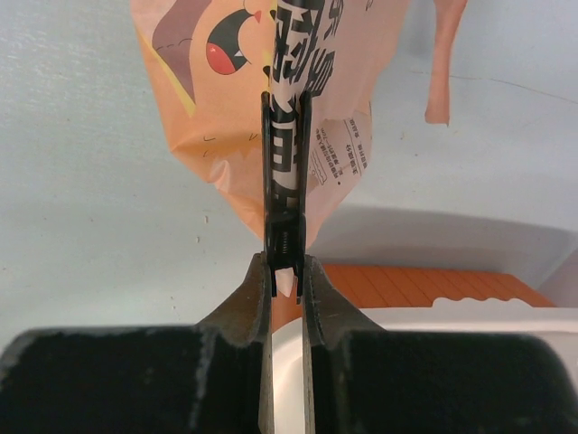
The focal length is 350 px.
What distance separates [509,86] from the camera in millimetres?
294

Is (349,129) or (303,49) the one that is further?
(349,129)

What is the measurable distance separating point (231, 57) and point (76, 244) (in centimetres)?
22.7

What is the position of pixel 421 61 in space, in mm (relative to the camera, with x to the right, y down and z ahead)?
(100, -119, 266)

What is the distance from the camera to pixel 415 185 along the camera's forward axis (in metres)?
0.337

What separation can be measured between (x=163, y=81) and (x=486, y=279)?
1.357 ft

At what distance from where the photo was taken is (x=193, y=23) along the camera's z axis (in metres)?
0.165

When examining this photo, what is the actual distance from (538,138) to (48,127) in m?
0.418

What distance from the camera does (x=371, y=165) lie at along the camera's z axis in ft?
1.024

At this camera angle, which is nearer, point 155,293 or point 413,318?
point 413,318

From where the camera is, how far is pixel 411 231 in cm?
37.3

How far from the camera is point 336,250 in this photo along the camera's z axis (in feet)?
1.204

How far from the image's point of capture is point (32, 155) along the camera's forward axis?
24.9 cm

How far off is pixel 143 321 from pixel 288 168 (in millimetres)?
315

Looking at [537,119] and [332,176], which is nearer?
[332,176]

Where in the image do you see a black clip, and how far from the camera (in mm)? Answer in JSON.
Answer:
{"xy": [285, 233], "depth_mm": 132}

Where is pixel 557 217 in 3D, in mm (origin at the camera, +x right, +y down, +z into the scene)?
(318, 0, 410)

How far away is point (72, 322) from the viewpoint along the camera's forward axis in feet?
1.153
